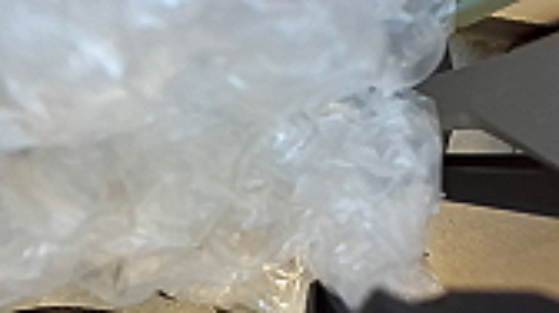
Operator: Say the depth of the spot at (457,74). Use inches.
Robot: 7.4 inches
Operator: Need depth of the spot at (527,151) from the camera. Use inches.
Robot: 6.0 inches
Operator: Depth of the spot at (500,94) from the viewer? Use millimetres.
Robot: 164 millimetres
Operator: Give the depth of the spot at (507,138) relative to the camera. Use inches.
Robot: 6.4 inches
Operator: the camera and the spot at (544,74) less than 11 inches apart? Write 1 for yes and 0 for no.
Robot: 1
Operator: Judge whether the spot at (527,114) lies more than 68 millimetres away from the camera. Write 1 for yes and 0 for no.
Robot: 1
